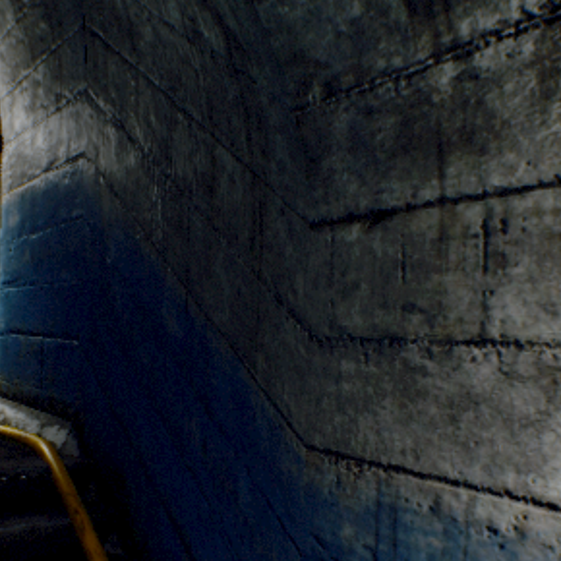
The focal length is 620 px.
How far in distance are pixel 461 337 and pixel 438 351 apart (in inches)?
2.8

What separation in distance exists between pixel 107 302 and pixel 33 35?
1912 mm

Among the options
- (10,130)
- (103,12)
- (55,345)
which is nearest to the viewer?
(103,12)

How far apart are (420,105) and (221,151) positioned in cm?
90

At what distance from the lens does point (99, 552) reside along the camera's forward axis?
2.42 metres

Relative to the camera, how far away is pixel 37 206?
12.4ft

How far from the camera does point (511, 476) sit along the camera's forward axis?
137 centimetres

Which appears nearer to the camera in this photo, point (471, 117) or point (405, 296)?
point (471, 117)

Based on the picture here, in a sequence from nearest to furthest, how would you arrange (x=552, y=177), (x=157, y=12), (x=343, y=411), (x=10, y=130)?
(x=552, y=177)
(x=343, y=411)
(x=157, y=12)
(x=10, y=130)

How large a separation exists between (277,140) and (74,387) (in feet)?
6.23

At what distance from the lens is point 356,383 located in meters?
1.73

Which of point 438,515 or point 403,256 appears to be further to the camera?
point 403,256

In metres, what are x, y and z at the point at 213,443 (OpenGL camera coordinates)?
(-0.25, -0.61, -2.20)

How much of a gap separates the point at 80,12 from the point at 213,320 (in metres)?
2.04

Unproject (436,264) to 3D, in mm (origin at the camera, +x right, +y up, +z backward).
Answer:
(371, 29, -1574)

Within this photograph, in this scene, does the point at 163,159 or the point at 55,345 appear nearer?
the point at 163,159

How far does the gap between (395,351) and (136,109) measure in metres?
1.81

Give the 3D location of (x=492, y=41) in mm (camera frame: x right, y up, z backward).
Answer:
(435, 489, -1427)

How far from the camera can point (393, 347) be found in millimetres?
1649

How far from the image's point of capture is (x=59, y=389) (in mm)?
3348

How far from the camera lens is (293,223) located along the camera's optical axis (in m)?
1.97

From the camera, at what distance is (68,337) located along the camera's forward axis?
129 inches

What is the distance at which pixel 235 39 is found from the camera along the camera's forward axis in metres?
2.05
